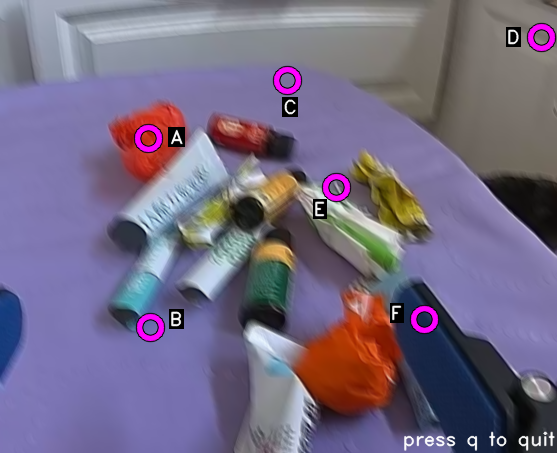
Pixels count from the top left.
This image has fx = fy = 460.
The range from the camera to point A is 0.30 m.
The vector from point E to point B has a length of 0.18 m.
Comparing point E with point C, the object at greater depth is point C.
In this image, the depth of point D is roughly 0.65 m.
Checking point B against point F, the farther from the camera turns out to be point B.
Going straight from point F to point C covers 0.45 m.
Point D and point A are 0.70 m apart.
